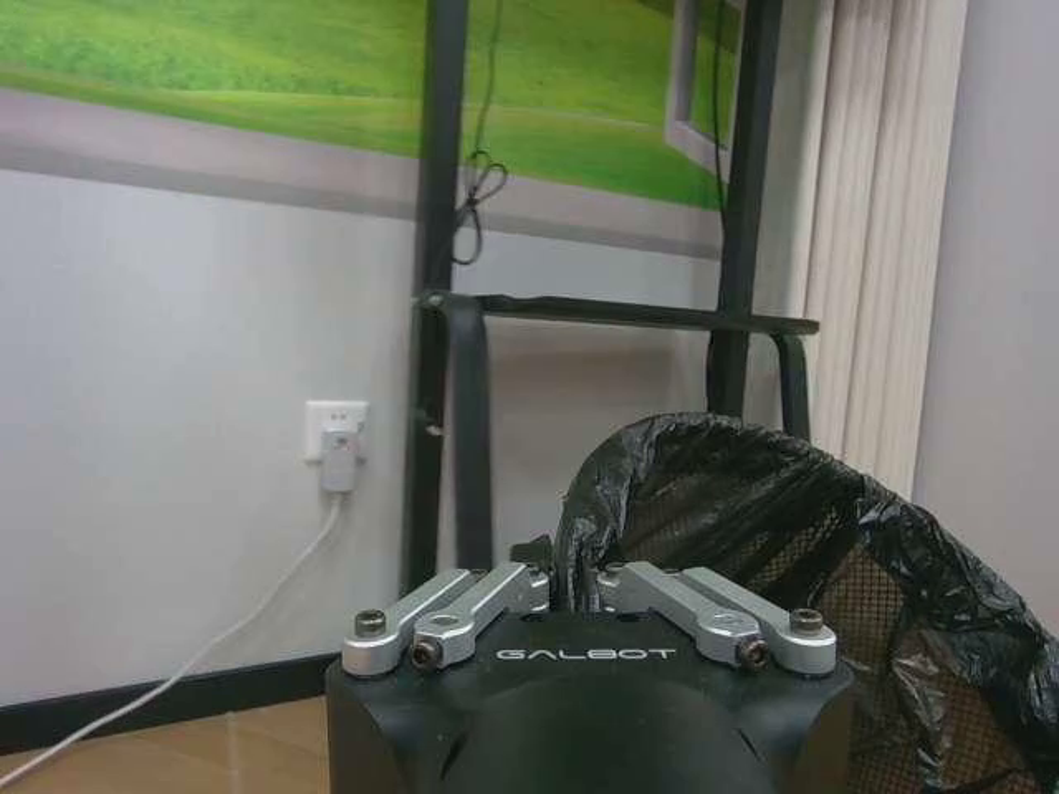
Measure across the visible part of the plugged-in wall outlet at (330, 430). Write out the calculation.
True size ≈ 7.5 cm
Edge pixels: (305, 430), (361, 430)
Size in the image = 361 − 305 = 56 px
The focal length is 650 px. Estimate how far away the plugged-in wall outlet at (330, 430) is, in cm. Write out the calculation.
Distance = focal length × true size / size in the image = 650 × 7.5 / 56 = 87.1 cm
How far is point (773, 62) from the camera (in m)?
1.006
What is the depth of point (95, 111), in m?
0.738
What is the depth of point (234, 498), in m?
0.865
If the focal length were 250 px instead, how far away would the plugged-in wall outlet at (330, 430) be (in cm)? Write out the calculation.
Distance = focal length × true size / size in the image = 250 × 7.5 / 56 = 33.5 cm
